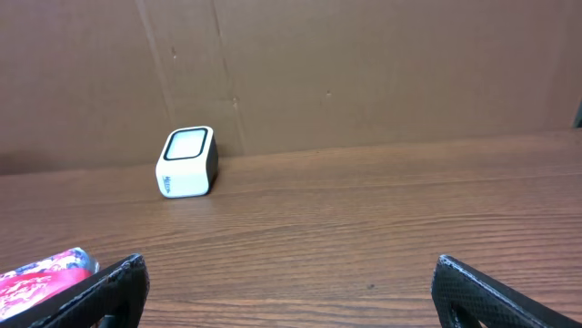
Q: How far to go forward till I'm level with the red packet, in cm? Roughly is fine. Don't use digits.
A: thirteen centimetres
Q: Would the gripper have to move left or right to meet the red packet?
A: left
